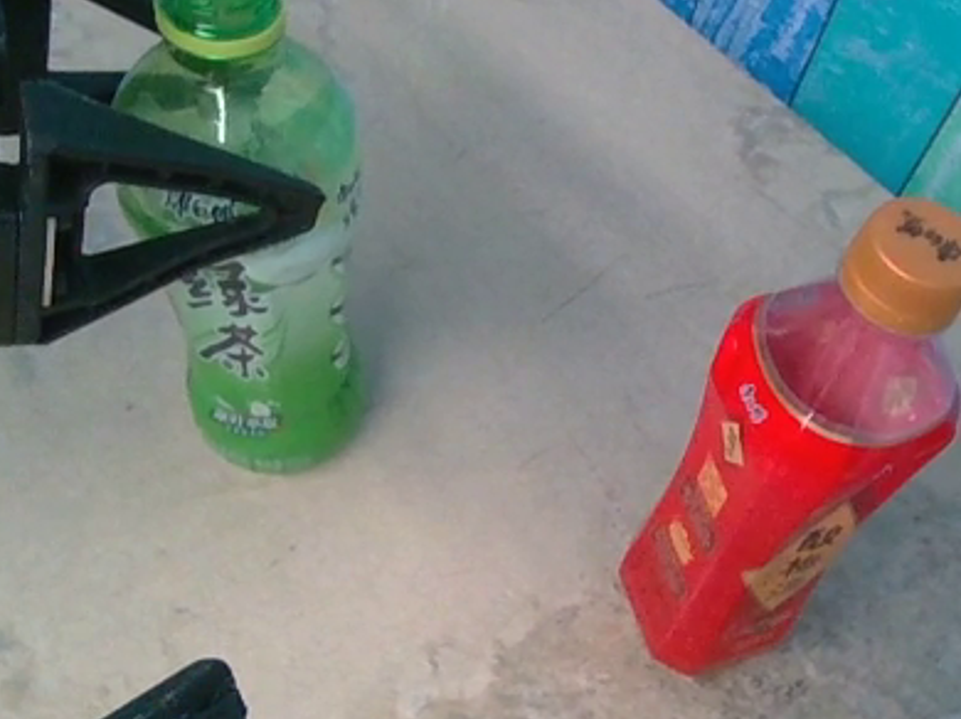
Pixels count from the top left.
[request] Would you say the uncapped green tea bottle at (269, 323) sits to the left of the claw? Yes or no?
[reply] yes
[request] From the uncapped green tea bottle at (269, 323), is the orange-capped red bottle at (787, 471) down or up in the frame?
[reply] down
[request] Should a helper move the orange-capped red bottle at (787, 471) left or right, as seen here, to put it in line with the gripper?
[reply] left
